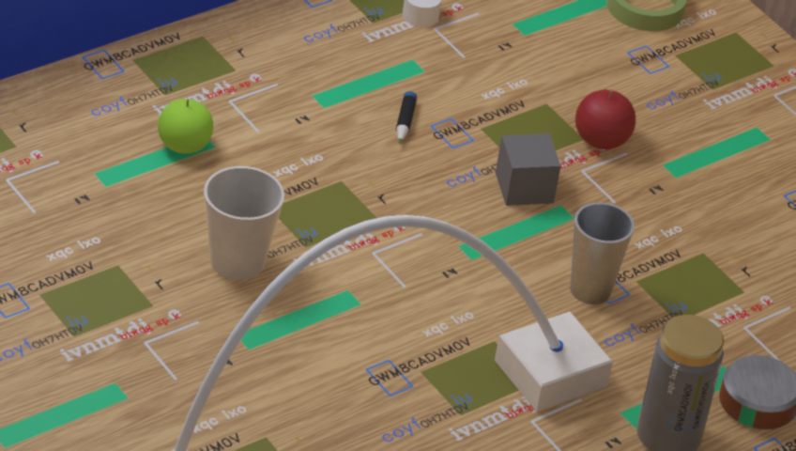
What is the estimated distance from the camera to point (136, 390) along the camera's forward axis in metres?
3.114

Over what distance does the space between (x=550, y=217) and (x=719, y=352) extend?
40.5cm

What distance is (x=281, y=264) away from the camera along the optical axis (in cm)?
328.1

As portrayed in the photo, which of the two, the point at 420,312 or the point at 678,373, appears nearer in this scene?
the point at 678,373

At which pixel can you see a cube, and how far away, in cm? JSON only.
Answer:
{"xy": [528, 169], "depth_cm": 336.3}

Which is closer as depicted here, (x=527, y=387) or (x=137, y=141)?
(x=527, y=387)

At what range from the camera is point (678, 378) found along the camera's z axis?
3.044 m

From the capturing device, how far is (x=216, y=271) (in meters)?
3.260

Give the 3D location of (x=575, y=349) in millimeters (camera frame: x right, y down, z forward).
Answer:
(189, 132, 3172)

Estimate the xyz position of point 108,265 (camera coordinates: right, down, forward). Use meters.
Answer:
(-0.315, 0.043, 3.250)

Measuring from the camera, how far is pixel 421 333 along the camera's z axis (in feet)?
10.580

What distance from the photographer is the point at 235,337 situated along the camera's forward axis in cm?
285.2

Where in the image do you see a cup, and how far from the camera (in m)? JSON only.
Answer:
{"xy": [241, 219], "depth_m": 3.179}

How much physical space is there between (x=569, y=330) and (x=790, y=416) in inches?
9.91

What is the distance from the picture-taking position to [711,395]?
307.7cm

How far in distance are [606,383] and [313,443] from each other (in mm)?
331

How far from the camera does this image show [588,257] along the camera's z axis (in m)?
3.238

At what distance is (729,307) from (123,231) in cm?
67.5

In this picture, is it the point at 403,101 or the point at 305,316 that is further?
the point at 403,101
